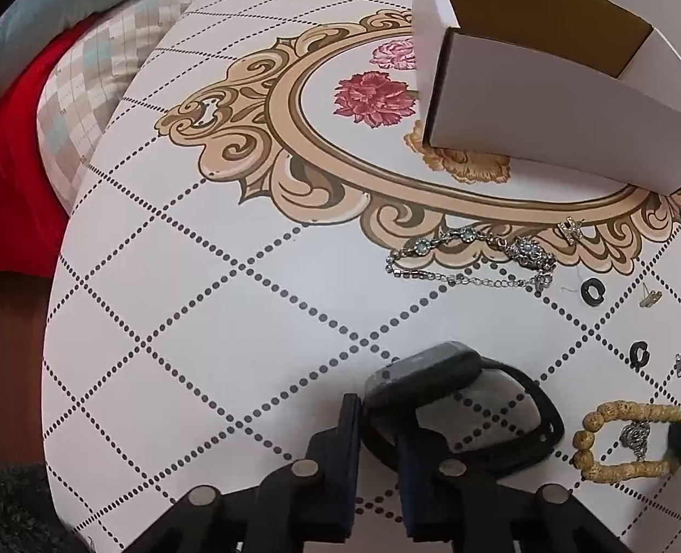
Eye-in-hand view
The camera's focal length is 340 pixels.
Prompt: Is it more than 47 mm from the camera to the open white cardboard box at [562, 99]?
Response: yes

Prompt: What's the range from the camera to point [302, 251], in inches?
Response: I'd estimate 5.6 in.

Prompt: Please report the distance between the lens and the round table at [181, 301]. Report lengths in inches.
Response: I'd estimate 5.5 in.

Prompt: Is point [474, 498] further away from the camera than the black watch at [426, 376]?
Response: no

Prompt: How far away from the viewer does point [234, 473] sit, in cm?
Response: Around 11.8 cm.

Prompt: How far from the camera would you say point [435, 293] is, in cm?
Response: About 13.1 cm from the camera.

